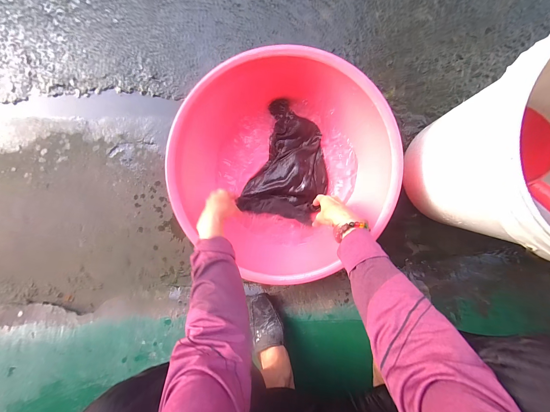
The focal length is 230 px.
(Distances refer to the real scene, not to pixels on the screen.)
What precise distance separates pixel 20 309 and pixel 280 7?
1136 mm

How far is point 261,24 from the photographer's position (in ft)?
2.02

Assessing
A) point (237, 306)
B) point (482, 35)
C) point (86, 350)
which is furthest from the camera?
point (86, 350)

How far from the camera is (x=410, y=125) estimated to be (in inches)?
23.11

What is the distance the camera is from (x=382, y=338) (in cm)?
28.6

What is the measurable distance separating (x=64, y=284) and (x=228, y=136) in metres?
0.67

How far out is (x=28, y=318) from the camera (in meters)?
0.68

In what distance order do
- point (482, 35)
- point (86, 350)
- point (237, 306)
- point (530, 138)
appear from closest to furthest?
point (237, 306), point (530, 138), point (482, 35), point (86, 350)

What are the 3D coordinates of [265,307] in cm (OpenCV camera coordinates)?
(-2.4, 25.0, 57.5)

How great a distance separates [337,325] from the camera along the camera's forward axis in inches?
22.52

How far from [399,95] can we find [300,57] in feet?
0.95

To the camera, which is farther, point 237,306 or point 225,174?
point 225,174

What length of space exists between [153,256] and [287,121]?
1.755 feet

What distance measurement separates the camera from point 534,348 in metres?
0.22

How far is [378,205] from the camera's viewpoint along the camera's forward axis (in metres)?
0.49

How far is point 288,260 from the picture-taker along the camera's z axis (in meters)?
0.63

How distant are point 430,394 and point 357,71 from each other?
48.9 centimetres

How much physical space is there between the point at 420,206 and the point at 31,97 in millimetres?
1134

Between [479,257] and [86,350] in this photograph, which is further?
[86,350]

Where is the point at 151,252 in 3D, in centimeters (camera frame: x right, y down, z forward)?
(-35.7, 13.5, 67.4)

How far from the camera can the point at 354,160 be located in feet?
1.91

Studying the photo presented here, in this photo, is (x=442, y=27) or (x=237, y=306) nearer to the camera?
(x=237, y=306)

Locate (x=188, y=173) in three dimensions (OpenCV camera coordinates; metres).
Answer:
(-0.197, -0.075, 0.532)
